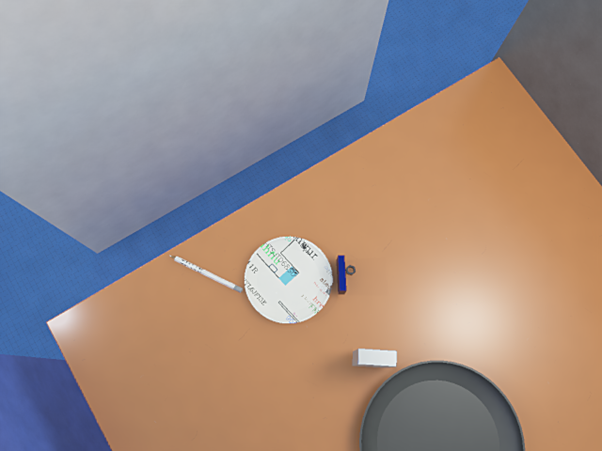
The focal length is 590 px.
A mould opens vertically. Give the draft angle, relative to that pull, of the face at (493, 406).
62 degrees
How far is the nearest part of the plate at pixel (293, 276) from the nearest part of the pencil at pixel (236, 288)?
8mm
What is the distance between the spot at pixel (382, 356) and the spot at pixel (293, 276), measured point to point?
219mm
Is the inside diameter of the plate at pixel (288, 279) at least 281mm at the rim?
no
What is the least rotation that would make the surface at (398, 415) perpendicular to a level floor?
90 degrees
